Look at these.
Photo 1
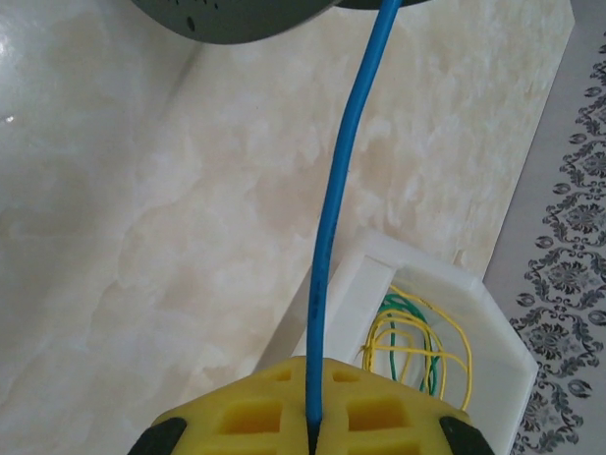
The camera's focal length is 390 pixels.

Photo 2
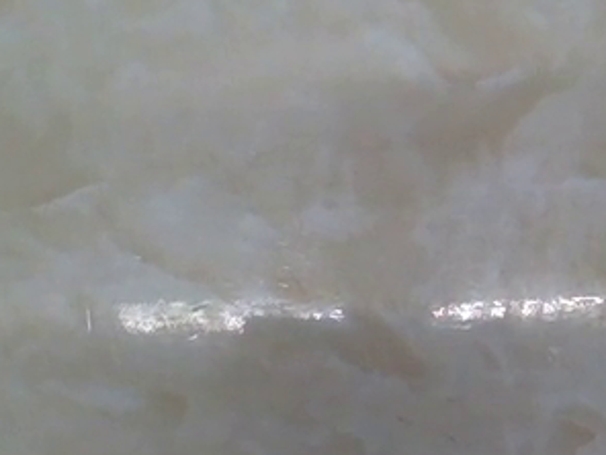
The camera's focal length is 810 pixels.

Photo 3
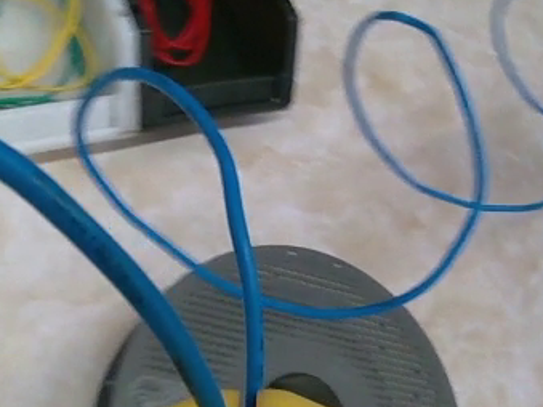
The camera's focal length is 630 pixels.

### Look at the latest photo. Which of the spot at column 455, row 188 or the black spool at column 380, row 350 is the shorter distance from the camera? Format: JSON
{"answer": "black spool at column 380, row 350"}

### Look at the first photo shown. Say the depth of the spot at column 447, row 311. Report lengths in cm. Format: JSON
{"answer_cm": 23.8}

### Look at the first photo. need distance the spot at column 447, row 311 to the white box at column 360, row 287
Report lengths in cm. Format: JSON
{"answer_cm": 7.2}

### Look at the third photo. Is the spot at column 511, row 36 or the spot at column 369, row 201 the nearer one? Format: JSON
{"answer": "spot at column 369, row 201"}

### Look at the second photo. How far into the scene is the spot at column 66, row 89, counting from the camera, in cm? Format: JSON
{"answer_cm": 24.9}

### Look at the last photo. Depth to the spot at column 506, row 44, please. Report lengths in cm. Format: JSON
{"answer_cm": 65.2}

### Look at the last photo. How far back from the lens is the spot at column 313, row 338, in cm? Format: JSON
{"answer_cm": 35.0}

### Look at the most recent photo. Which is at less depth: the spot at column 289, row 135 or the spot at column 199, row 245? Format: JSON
{"answer": "spot at column 199, row 245"}

